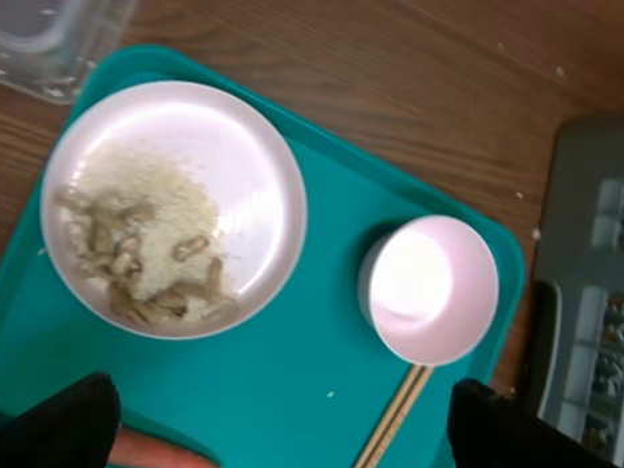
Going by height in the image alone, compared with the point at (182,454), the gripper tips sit higher.
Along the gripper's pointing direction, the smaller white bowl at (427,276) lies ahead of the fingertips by 0.27 meters.
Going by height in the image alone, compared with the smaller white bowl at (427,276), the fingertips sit lower.
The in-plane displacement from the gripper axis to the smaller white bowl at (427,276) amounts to 0.13 meters to the right and 0.13 meters down.
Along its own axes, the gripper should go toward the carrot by 0.10 meters to the left and 0.20 meters down.
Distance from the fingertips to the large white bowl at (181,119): 0.27 meters.
